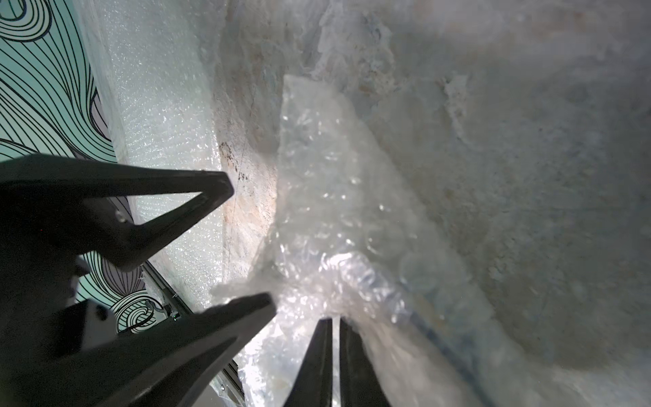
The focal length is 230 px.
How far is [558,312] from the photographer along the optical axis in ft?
0.281

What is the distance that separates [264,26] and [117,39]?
1.022 feet

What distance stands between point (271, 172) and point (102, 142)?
59.6 cm

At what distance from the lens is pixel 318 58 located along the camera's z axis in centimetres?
12.2

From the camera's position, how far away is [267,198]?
6.95 inches

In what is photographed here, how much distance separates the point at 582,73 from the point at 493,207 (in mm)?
46

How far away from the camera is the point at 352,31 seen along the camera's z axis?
108 mm

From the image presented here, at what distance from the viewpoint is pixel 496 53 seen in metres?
0.079

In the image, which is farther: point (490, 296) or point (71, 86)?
point (71, 86)

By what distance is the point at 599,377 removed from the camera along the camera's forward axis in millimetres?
83

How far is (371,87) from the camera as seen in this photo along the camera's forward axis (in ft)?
0.355

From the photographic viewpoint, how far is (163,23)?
215 millimetres

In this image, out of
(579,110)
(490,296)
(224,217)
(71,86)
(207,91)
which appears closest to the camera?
(579,110)

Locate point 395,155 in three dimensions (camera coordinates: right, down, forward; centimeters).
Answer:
(3.1, -2.1, 10.9)

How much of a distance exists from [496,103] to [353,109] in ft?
0.196

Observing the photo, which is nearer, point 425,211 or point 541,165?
point 541,165

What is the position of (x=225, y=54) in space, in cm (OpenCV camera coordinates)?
(-7.7, -10.1, 16.7)

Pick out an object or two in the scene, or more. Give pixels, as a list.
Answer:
- wrap (334, 211)
